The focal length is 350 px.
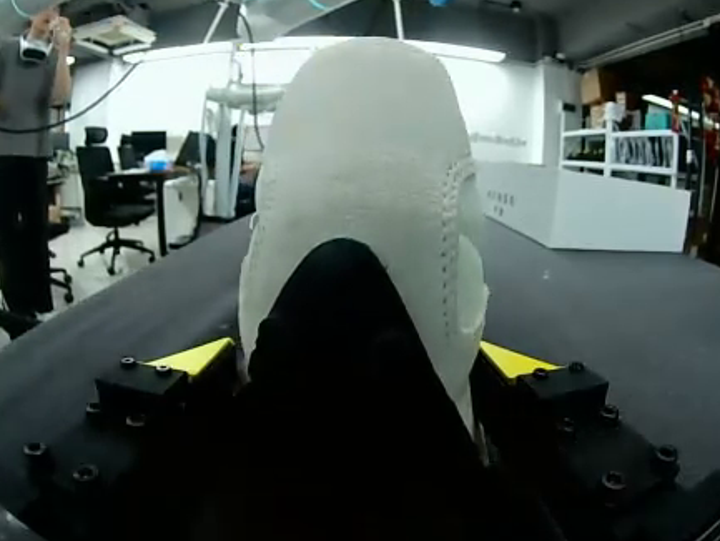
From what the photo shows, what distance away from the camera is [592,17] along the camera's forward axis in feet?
9.153

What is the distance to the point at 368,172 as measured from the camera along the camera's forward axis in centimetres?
8.0

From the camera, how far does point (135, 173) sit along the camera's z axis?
156.6cm

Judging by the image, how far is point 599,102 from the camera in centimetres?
344.2

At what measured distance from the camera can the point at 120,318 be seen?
0.171m

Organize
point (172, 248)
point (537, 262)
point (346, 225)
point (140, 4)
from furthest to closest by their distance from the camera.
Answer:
point (140, 4)
point (172, 248)
point (537, 262)
point (346, 225)

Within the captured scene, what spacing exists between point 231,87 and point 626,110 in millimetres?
4204

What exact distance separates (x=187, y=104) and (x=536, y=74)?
5.172 meters

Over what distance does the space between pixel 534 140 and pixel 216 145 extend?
4.252 m

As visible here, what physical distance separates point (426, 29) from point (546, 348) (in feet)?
16.555

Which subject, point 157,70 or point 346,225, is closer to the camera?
point 346,225

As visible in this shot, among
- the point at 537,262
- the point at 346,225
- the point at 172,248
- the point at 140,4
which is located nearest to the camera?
the point at 346,225

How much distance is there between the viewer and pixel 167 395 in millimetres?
67

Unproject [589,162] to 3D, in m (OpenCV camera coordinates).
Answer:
(2.895, -1.251, 3.581)

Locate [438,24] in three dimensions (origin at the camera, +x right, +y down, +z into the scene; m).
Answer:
(1.103, -3.328, 3.879)

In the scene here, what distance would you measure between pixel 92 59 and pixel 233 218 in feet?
17.189

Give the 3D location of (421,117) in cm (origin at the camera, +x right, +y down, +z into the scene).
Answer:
(1.5, -3.7, 7.9)

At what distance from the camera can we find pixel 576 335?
0.183m

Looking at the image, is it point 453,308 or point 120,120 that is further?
point 120,120

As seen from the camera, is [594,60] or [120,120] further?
[120,120]

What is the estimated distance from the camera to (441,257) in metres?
0.081

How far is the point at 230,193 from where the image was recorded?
2.015 m

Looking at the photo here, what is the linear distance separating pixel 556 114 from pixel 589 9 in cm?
166.7
